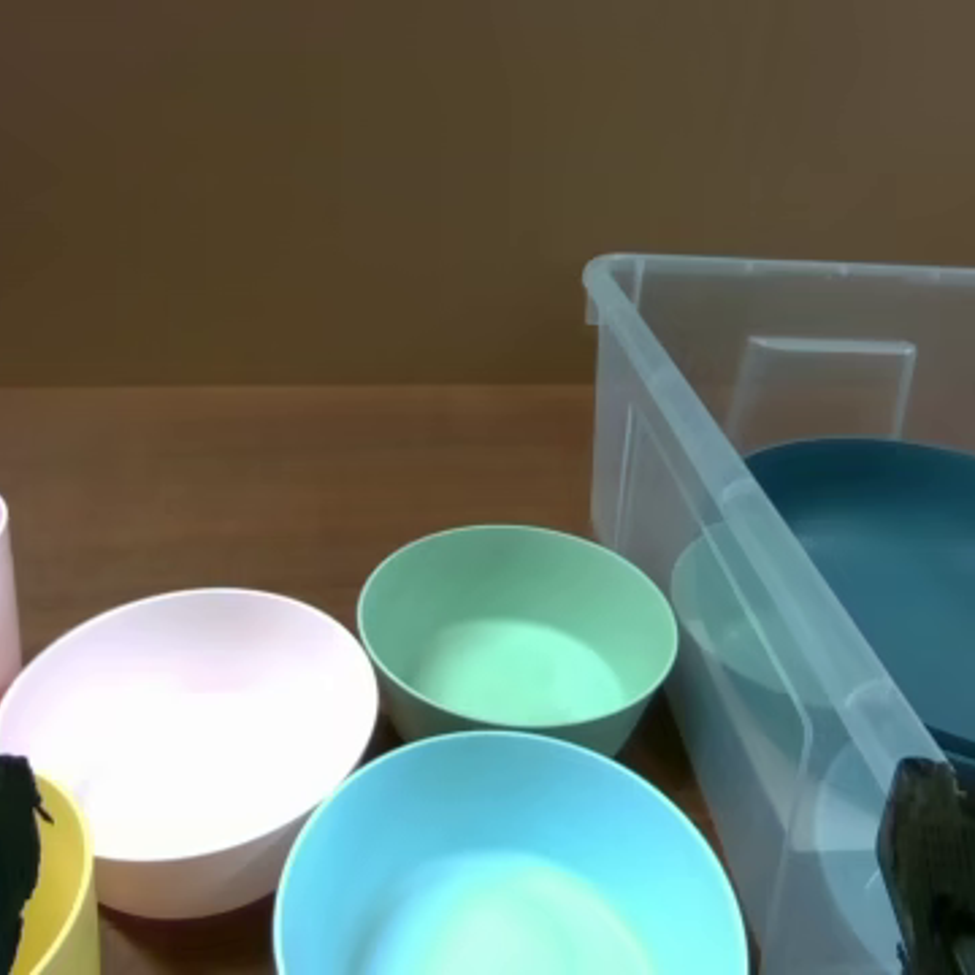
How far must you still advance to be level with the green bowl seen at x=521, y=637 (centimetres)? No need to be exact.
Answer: 24 centimetres
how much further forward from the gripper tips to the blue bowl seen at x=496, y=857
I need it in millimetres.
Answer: 128 millimetres
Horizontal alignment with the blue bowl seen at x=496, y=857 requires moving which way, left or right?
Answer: right
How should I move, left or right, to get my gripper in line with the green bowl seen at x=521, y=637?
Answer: right
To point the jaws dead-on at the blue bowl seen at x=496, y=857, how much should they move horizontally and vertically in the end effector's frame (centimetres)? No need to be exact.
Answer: 1 centimetre to the right / 15 centimetres down
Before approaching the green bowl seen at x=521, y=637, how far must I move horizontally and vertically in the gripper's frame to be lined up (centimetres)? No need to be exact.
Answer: 2 centimetres to the right / 15 centimetres down
